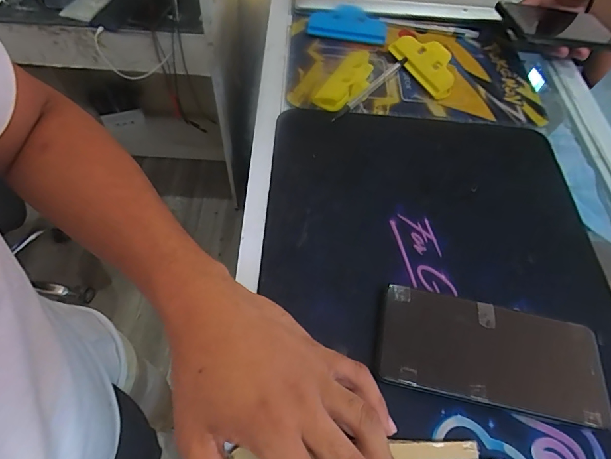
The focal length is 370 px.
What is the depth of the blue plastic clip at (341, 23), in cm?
47.0
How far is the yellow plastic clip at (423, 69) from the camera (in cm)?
45.8
